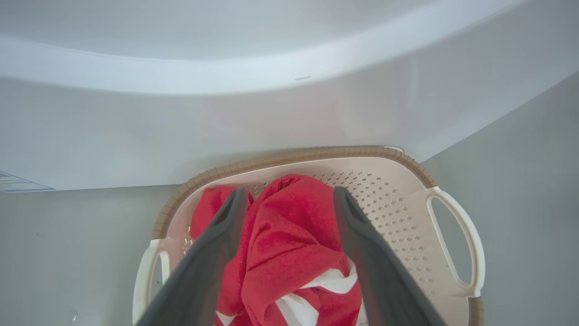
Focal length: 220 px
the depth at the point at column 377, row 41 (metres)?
0.138 m.
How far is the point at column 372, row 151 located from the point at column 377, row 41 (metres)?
Best guess: 0.146 m.
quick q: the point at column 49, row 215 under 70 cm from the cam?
Yes.
